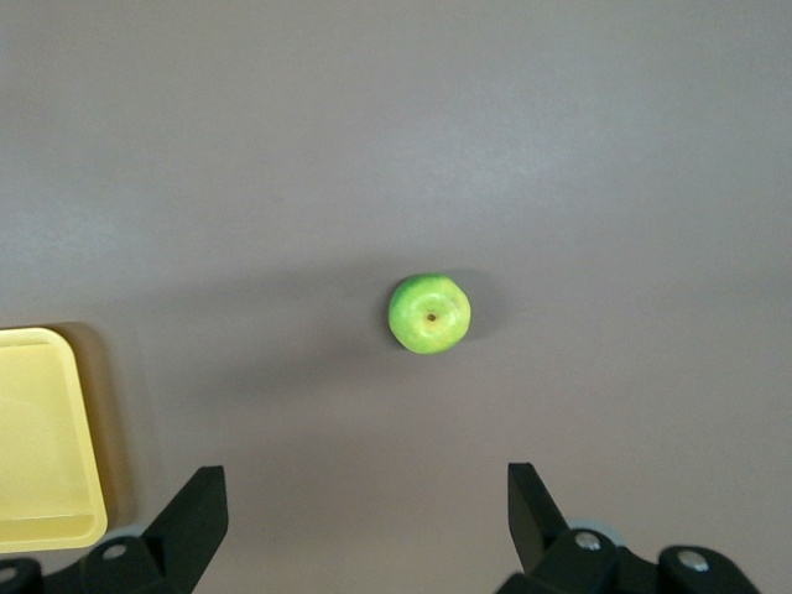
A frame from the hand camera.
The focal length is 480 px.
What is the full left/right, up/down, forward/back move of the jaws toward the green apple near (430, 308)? Right 0.043 m; up 0.016 m; forward 0.301 m
